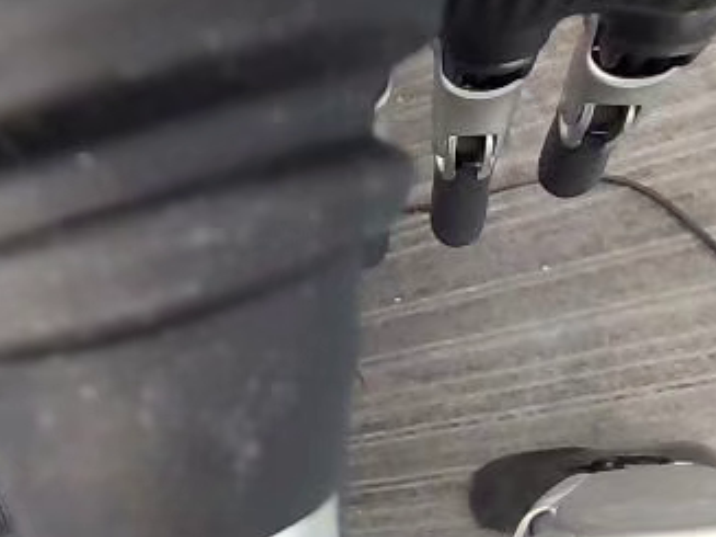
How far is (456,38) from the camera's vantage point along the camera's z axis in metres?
0.092

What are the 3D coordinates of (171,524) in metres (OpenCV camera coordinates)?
(-0.013, 0.019, 0.045)

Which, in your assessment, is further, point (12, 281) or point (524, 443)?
point (524, 443)

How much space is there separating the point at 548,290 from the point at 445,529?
0.761 feet

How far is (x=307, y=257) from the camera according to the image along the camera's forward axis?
0.048 m

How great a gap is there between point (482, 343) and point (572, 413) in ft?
0.314

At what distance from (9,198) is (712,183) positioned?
65.7 cm

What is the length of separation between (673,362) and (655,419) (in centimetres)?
4.9

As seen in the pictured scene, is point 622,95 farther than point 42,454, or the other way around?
point 622,95

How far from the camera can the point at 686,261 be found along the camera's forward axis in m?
0.602

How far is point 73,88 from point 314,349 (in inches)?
0.95

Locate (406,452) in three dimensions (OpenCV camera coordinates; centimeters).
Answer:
(4.6, 17.1, 61.4)

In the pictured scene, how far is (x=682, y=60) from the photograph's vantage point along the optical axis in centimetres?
11.9

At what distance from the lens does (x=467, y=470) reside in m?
0.598

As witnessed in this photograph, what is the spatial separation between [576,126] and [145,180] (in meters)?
0.123

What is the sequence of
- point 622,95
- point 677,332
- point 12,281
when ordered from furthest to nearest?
point 677,332 > point 622,95 > point 12,281

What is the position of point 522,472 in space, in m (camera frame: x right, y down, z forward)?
(0.143, 0.178, 0.586)

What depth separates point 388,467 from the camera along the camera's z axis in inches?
24.19

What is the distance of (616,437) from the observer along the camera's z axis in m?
0.579

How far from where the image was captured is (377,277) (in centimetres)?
66.5

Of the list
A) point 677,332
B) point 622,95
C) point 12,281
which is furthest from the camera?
point 677,332

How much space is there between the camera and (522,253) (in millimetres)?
635

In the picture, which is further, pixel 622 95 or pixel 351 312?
pixel 622 95
